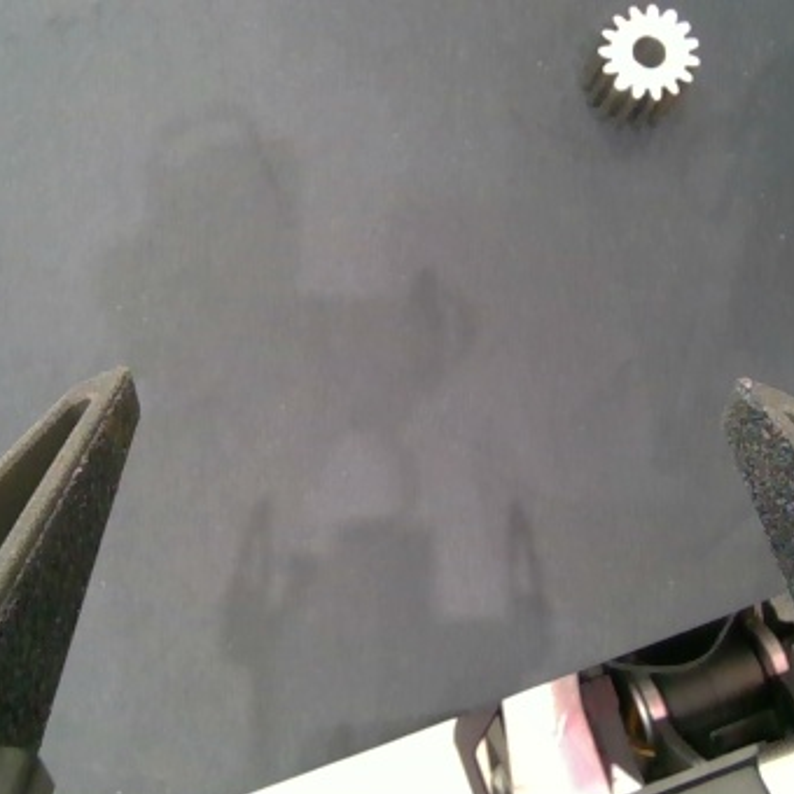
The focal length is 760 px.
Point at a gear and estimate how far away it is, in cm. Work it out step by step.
Position in the image: (645, 59)
Opposite edges: (600, 49), (693, 80)
Apparent size = sqrt((693 - 600)^2 + (80 - 49)^2) = 98 px
Actual size ≈ 4.2 cm
Depth = focal length * actual size / apparent size = 760 * 4.2 / 98 = 32.6 cm
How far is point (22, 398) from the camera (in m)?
0.33
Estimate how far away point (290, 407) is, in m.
0.33
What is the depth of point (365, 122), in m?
0.34
